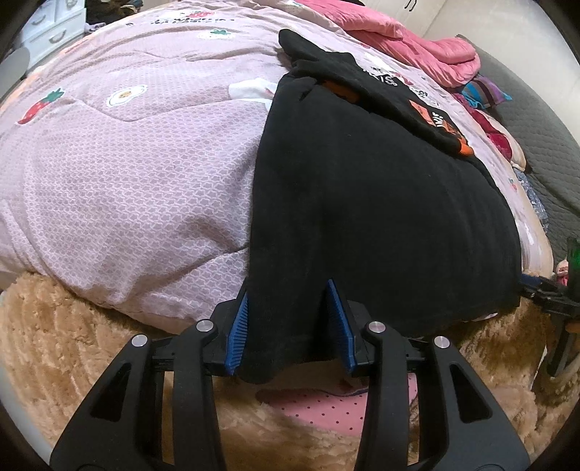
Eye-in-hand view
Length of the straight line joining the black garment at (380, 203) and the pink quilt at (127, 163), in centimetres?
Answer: 16.0
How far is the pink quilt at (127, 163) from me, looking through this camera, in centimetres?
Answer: 10.1
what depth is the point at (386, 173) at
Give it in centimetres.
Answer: 15.0
